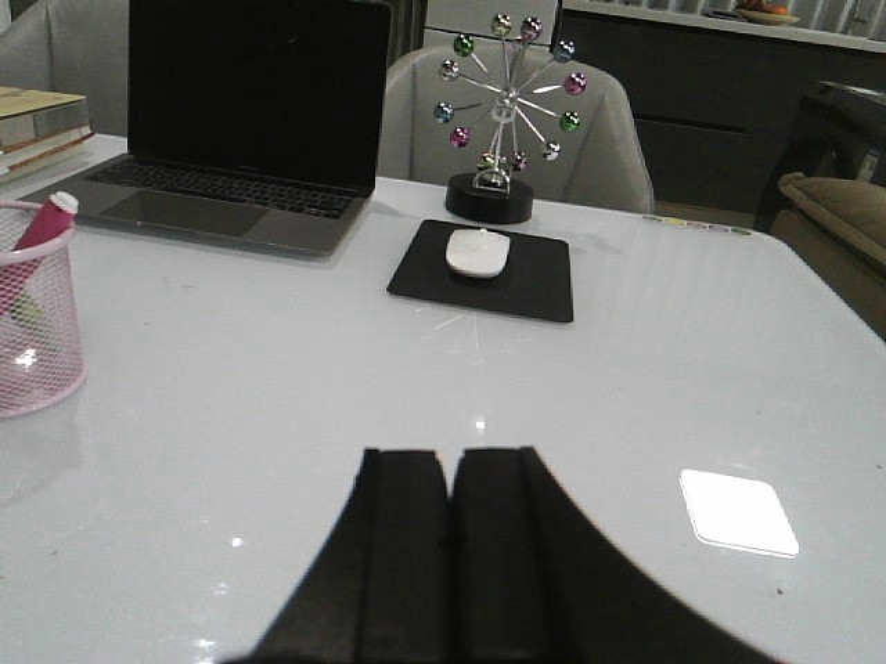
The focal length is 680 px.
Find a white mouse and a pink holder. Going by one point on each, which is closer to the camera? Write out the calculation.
White mouse: pixel (475, 252), depth ≈ 64.0 cm
Pink holder: pixel (42, 358), depth ≈ 38.8 cm
Depths: 38.8 < 64.0
Answer: pink holder
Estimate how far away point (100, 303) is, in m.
0.515
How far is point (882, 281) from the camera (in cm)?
122.7
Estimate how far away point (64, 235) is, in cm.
38.1
